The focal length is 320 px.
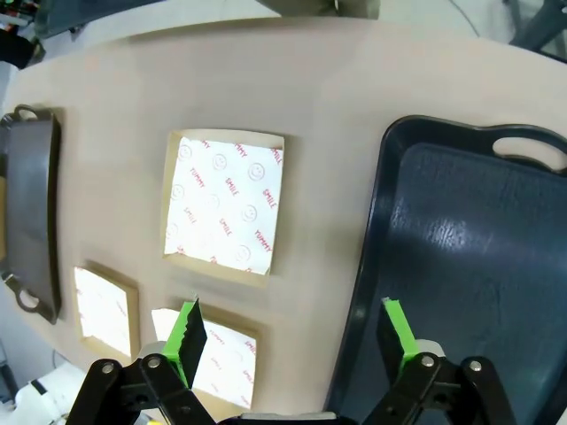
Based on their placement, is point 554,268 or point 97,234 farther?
point 97,234

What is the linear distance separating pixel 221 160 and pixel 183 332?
24.4 cm

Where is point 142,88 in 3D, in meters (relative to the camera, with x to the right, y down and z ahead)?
(-0.183, -0.164, 0.354)

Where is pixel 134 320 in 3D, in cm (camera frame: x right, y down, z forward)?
(-21.0, 13.7, 39.1)

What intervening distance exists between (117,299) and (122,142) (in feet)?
0.707

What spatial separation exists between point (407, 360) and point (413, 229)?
201 millimetres

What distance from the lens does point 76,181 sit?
0.416 meters

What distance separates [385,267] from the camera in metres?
0.288

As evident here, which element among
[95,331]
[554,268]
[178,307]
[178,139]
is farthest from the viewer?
[95,331]

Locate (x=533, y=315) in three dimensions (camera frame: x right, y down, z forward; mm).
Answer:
(245, 96, 244)

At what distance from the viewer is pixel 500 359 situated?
25.8 centimetres

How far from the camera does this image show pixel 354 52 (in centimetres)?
27.1

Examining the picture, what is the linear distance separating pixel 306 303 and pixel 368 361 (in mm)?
90

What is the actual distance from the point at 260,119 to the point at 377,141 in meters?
0.117

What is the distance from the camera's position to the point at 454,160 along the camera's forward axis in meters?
0.258

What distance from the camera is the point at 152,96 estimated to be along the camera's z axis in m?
0.349

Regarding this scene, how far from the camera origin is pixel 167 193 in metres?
0.350

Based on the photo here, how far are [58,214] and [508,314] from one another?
635mm

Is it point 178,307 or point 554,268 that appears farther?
point 178,307

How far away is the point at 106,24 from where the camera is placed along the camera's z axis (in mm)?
1274

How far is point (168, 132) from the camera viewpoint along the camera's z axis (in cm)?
34.6

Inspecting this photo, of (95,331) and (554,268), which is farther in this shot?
(95,331)

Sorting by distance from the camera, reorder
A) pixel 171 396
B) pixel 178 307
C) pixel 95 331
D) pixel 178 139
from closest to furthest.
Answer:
pixel 171 396
pixel 178 139
pixel 178 307
pixel 95 331
